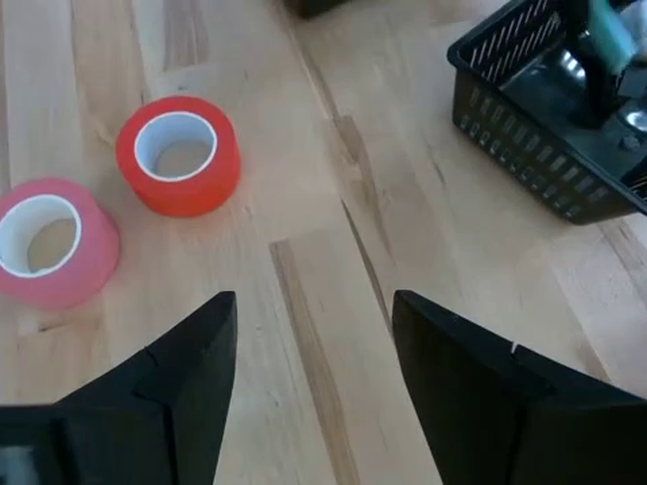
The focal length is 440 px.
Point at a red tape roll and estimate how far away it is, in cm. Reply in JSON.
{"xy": [179, 119], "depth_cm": 23.3}
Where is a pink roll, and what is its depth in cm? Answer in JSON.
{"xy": [45, 201], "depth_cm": 21.8}
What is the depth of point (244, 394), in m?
0.201
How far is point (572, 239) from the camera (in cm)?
22.1
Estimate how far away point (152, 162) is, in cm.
24.2
